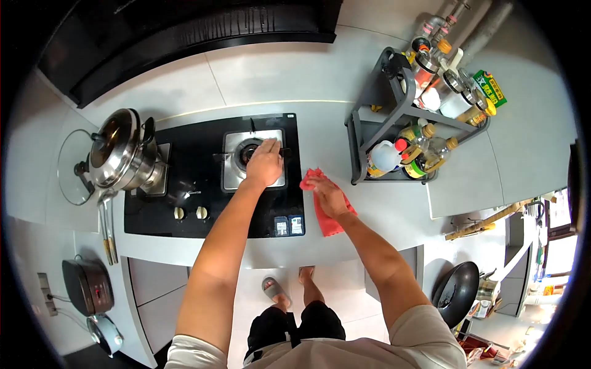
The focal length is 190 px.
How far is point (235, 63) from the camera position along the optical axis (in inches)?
18.10

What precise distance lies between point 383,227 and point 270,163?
17.49 inches

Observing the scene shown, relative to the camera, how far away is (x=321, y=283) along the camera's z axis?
128.0cm

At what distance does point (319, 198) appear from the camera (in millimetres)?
566

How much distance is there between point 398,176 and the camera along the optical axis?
0.636m

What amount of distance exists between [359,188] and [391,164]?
0.522 ft

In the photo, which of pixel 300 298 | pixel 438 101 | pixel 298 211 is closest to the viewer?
pixel 438 101

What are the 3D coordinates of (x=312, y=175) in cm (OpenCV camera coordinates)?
(5.6, -3.5, 59.5)

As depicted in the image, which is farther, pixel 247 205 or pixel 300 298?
pixel 300 298

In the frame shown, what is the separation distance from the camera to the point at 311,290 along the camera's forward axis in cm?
97.9

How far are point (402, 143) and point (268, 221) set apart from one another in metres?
0.446

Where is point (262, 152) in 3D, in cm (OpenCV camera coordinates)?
(-8.5, -9.2, 50.3)

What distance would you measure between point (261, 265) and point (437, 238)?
0.703 m

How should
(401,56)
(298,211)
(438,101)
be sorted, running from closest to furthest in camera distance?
(401,56), (438,101), (298,211)

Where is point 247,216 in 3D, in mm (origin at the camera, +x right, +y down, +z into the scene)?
(-97, 62, 376)

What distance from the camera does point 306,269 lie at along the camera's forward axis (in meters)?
1.193

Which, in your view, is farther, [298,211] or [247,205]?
[298,211]

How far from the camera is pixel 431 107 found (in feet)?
1.069

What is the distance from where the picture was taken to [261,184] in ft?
1.441

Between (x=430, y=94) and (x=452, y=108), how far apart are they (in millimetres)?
67

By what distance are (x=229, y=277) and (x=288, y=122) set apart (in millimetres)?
553

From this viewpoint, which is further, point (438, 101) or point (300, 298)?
point (300, 298)

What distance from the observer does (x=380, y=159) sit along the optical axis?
1.612 ft
